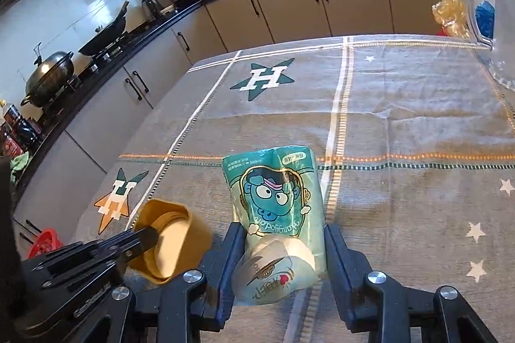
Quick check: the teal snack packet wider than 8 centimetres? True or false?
False.

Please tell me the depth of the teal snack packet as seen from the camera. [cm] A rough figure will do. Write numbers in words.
Twelve centimetres.

